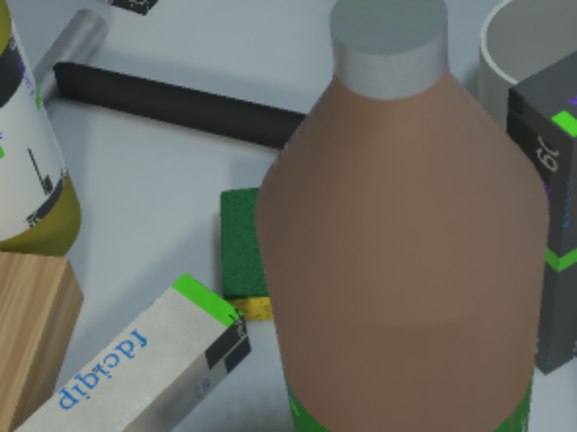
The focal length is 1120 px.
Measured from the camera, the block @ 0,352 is 57 cm away.
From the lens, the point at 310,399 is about 39 cm away.
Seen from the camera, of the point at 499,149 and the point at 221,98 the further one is the point at 221,98.
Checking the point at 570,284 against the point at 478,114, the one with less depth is the point at 478,114.
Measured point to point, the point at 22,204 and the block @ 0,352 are 8 cm apart.
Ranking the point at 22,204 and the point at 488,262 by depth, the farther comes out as the point at 22,204.
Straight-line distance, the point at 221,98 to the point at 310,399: 33 cm.
